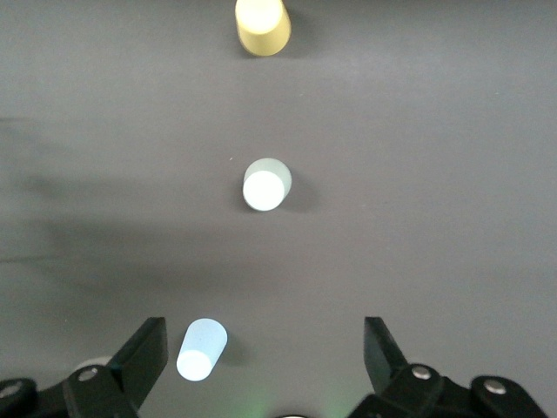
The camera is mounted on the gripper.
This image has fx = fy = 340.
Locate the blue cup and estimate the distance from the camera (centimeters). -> (x=200, y=348), 54.2 centimeters
